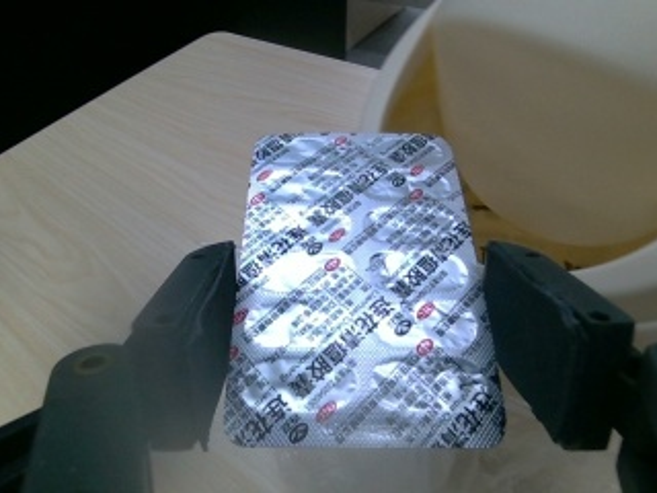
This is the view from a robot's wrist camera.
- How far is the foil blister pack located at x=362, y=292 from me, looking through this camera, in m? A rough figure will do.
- Around 0.09 metres.
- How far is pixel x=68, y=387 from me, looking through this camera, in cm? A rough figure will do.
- Close to 6 centimetres.
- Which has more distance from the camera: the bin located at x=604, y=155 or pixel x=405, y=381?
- Looks like the bin located at x=604, y=155.
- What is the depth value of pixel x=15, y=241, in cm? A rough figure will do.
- 37 centimetres.
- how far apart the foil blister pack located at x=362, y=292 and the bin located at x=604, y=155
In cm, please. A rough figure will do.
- ~9 centimetres
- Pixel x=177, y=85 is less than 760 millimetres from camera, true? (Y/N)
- Y
